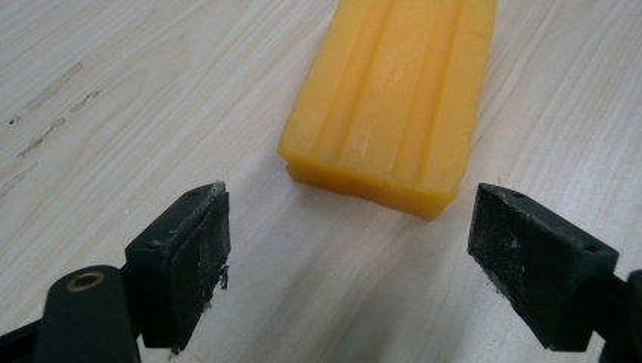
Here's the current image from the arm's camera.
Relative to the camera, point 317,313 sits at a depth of 13.3 centimetres.
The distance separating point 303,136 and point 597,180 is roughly 13.0 centimetres.
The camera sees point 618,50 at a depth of 16.8 centimetres.
